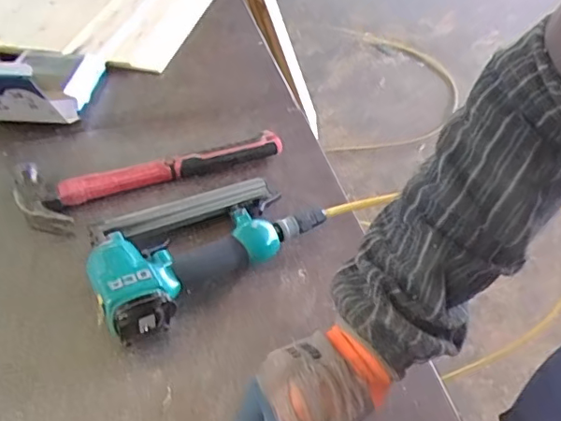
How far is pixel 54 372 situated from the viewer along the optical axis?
523 mm

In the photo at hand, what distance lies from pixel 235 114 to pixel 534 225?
0.530 metres

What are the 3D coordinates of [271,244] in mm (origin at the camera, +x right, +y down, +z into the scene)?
(-10, 38, 619)

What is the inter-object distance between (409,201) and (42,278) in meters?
0.416

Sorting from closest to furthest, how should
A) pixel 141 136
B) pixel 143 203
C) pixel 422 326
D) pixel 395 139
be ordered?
pixel 422 326, pixel 143 203, pixel 141 136, pixel 395 139

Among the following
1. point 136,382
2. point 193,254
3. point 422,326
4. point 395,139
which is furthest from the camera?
point 395,139

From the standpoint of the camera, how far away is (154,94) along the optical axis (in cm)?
88.9

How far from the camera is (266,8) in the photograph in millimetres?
1823

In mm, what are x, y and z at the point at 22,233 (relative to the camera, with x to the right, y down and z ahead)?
(-308, 27, 675)

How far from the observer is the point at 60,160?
0.790 metres

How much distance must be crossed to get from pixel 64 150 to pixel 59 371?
358 millimetres

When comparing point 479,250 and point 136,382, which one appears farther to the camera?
point 136,382

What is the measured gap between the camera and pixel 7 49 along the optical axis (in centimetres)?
94.2

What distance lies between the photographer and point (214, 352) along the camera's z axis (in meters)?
0.540

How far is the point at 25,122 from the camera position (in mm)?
806

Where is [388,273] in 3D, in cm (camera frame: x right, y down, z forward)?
(8.4, 4.9, 42.9)

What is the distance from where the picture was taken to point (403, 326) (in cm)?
40.7

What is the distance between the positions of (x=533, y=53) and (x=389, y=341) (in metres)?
0.227

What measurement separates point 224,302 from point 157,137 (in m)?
0.318

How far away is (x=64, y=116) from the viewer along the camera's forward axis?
0.792 meters

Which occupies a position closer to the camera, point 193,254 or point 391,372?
point 391,372

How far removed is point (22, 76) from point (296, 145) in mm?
362

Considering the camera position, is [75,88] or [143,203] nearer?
[143,203]
